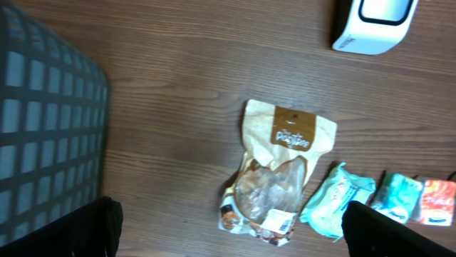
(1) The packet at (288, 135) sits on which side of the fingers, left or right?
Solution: Right.
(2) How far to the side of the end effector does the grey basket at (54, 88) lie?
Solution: Left: 17 centimetres.
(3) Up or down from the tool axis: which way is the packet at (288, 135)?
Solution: Down.
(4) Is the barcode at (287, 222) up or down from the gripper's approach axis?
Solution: Down.
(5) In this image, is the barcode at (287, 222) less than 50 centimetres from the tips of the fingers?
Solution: Yes.
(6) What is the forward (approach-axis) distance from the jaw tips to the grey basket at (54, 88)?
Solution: 15 centimetres.
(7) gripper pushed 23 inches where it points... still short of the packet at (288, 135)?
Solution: No.
